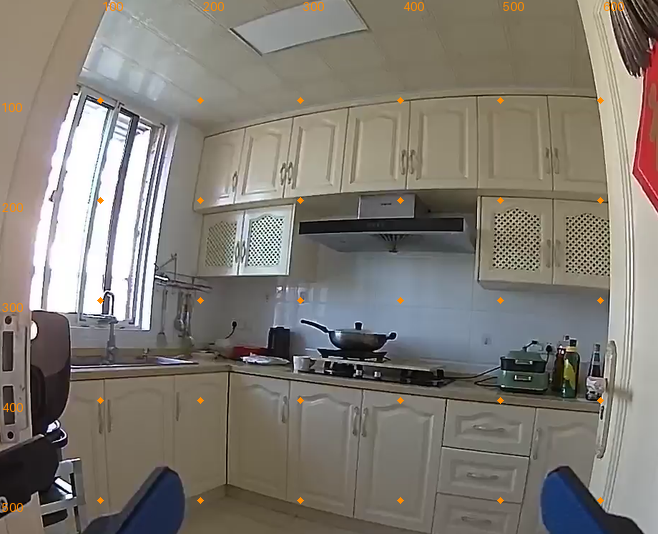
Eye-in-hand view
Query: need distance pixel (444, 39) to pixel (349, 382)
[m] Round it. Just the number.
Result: 1.7
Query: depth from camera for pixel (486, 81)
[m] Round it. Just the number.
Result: 2.1
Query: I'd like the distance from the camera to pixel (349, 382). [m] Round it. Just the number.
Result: 2.0
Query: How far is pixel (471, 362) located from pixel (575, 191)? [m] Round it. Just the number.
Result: 1.1
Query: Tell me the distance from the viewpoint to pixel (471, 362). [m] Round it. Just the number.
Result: 2.3
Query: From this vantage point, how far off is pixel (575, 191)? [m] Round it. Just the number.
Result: 1.9
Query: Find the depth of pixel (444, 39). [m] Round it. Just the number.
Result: 1.8
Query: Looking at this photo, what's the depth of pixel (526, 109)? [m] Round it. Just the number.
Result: 2.0
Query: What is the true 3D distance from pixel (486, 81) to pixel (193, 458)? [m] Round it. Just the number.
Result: 2.5
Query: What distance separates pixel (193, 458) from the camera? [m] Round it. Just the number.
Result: 2.0
